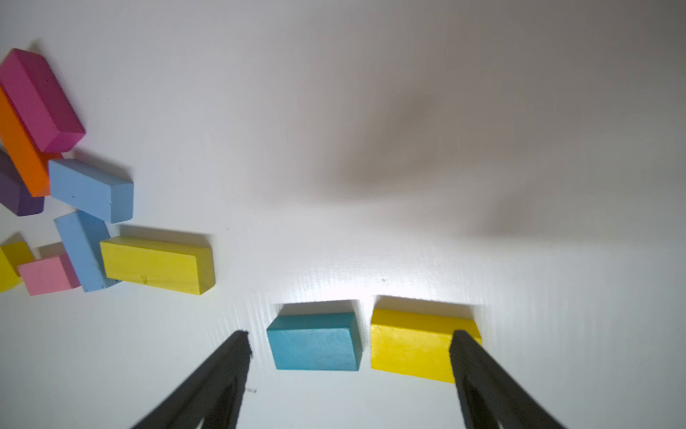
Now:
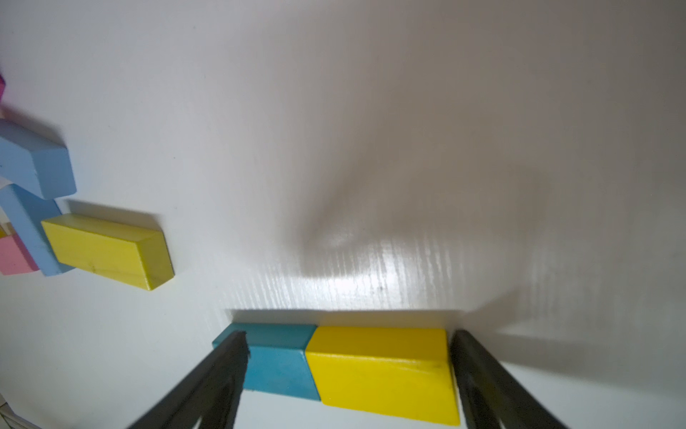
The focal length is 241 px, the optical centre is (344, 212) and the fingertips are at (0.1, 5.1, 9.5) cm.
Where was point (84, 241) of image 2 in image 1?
[142, 256]
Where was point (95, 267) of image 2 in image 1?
[147, 278]
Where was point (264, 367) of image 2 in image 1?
[305, 345]
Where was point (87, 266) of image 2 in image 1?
[138, 278]
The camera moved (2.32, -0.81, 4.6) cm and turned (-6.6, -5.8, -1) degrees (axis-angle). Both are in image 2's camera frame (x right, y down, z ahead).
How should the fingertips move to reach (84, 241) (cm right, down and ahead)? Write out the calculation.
Same point in image 1: (142, 256)
Lens distortion: small
Without the rotation = (142, 256) rotated by (6.6, 5.8, 1) degrees = (182, 223)
Disparity in x = 182 - 84 = 98 px
Pixels from centre = 182 - 344 = -162 px
Depth = (focal length * move right - pixels from centre * move ahead) / disparity = (241 * 2.32 - (-162) * 4.6) / 98 = (559.12 - (-745.2)) / 98 = 1304.32 / 98 = 13.3 cm
Right of the camera ≈ -14.5 cm
Down from the camera ≈ 1.5 cm
Offset = (right, down, depth) - fingertips = (-14.5, 1.5, 13.3) - (0.1, 5.1, 9.5) = (-14.6, -3.6, 3.8) cm
Would closing now pinch that exact spot? no
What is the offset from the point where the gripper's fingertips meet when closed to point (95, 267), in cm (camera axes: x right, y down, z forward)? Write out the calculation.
Same point in image 1: (147, 278)
Lens distortion: small
Without the rotation = (147, 278) rotated by (6.6, 5.8, 1) degrees = (188, 242)
Disparity in x = 188 - 95 = 93 px
Pixels from centre = 188 - 344 = -156 px
Depth = (focal length * move right - pixels from centre * move ahead) / disparity = (241 * 2.32 - (-156) * 4.6) / 93 = (559.12 - (-717.6)) / 93 = 1276.72 / 93 = 13.7 cm
Right of the camera ≈ -14.3 cm
Down from the camera ≈ 3.0 cm
Offset = (right, down, depth) - fingertips = (-14.3, 3.0, 13.7) - (0.1, 5.1, 9.5) = (-14.4, -2.1, 4.2) cm
Would closing now pinch that exact spot? no
